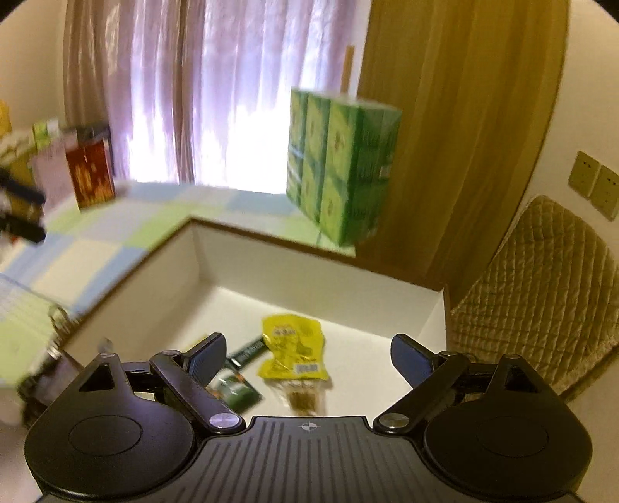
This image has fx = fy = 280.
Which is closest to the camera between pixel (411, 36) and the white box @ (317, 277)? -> The white box @ (317, 277)
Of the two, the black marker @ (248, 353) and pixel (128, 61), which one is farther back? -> Pixel (128, 61)
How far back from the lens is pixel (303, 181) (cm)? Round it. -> Approx. 60 centimeters
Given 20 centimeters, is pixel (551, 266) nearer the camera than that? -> No
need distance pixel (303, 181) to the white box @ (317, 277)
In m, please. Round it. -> Approx. 0.31 meters
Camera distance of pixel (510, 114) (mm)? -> Approx. 496 millimeters
